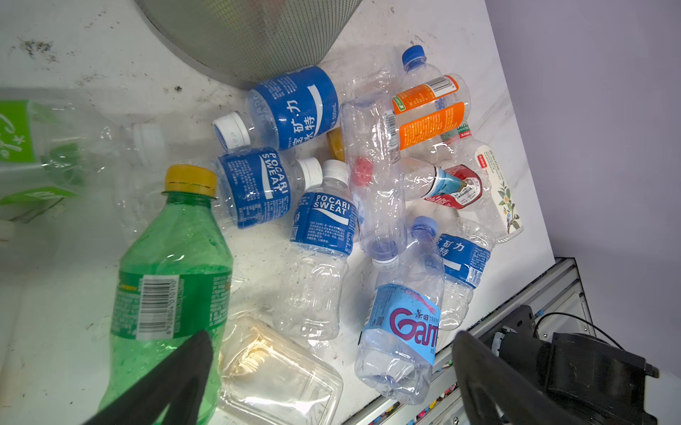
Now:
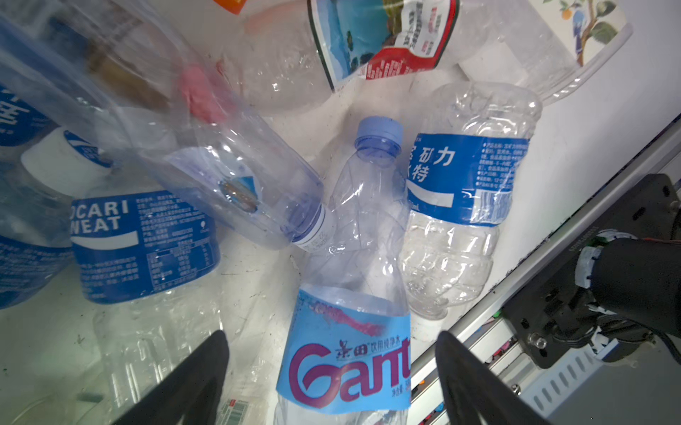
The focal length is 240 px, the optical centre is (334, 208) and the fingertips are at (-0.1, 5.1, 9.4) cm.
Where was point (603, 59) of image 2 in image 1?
[513, 235]
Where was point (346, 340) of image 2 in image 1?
[420, 309]
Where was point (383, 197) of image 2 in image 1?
[432, 253]
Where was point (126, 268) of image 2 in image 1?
[340, 234]
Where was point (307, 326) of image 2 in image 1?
[400, 299]
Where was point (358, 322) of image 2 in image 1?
[426, 302]
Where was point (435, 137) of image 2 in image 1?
[453, 237]
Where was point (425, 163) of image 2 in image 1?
[446, 247]
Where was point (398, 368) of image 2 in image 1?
[434, 337]
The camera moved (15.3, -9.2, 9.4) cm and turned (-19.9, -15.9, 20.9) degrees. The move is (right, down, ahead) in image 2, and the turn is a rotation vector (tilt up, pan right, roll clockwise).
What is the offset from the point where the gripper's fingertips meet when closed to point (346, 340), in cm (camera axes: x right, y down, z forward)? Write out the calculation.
Match in image 1: (420, 309)
Lens distortion: small
With the camera's turn undone = (420, 309) rotated by (19.9, 15.9, -20.9) degrees = (516, 177)
Disparity in x = 516 - 346 = 170 px
Pixels from centre = 516 - 334 = 182 px
Depth = (focal length × move right - pixels from centre × move ahead) / disparity = (240 × 15.3 - 182 × 9.4) / 170 = (3672 - 1710.8) / 170 = 1961.2 / 170 = 11.5 cm
Right of the camera ≈ 0.6 cm
Down from the camera ≈ 5.9 cm
Offset = (right, down, depth) - fingertips = (0.6, 5.9, 11.5) - (-0.1, 5.1, 9.4) = (0.7, 0.8, 2.1) cm
Is that point where the fingertips would close? maybe
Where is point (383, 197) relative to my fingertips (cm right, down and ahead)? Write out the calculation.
Match in image 1: (432, 253)
Lens distortion: small
With the camera's turn undone = (432, 253) rotated by (19.9, 15.9, -20.9) degrees = (521, 110)
Disparity in x = 521 - 383 = 138 px
Pixels from centre = 521 - 334 = 187 px
Depth = (focal length × move right - pixels from centre × move ahead) / disparity = (240 × 15.3 - 187 × 9.4) / 138 = (3672 - 1757.8) / 138 = 1914.2 / 138 = 13.9 cm
Right of the camera = (x - centre x) × depth / focal length = (383 - 334) × 13.9 / 240 = 2.8 cm
Down from the camera = (y - centre y) × depth / focal length = (197 - 208) × 13.9 / 240 = -0.6 cm
Offset = (right, down, depth) - fingertips = (2.8, -0.6, 13.9) - (-0.1, 5.1, 9.4) = (2.9, -5.7, 4.5) cm
Is that point where the fingertips would close? no
